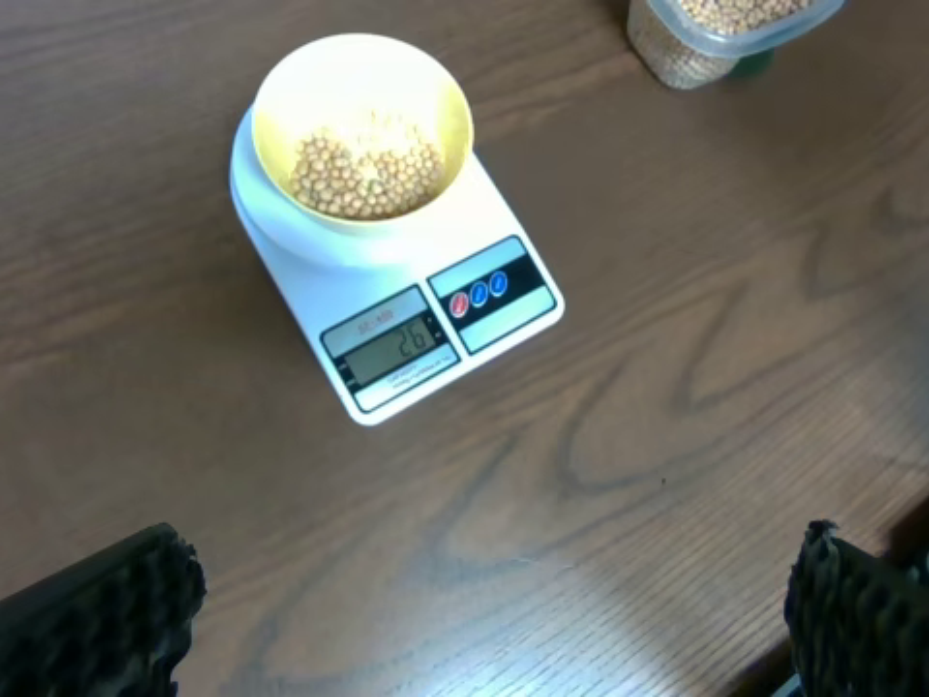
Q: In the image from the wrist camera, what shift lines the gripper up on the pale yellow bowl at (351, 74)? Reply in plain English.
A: Aligning the claw with the pale yellow bowl in the gripper's frame takes 3.5 inches to the left and 2.2 inches up.
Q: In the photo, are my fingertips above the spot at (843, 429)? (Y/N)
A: N.
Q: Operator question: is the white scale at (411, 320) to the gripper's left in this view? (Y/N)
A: Y
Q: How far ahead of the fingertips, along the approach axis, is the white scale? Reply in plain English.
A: Ignoring sideways offset, the white scale is ahead of the fingertips along the tool axis by 11.0 inches.
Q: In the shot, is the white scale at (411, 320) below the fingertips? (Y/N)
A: N.
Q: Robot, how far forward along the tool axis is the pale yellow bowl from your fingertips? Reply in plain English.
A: The forward distance from the fingertips along the tool axis to the pale yellow bowl is 13.0 inches.
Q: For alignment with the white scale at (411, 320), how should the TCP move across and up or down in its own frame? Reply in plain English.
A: To line the gripper up with the white scale at (411, 320) in its own frame, it should move 2.1 inches to the left and 3.2 inches down.
